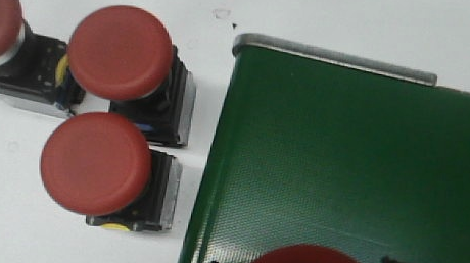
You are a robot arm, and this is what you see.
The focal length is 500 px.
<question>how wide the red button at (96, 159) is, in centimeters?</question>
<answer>3.8 cm.</answer>
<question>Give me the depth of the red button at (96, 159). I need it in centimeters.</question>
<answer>18.1 cm.</answer>
